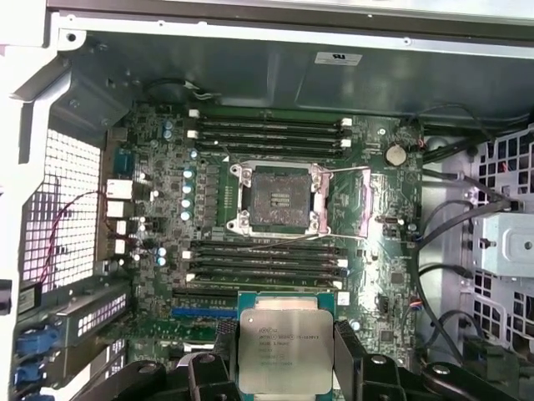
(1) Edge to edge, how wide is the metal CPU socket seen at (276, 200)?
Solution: 2.2 inches
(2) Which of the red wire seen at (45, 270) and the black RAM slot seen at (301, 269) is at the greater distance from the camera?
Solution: the black RAM slot
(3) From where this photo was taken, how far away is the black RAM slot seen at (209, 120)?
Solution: 13.0 inches
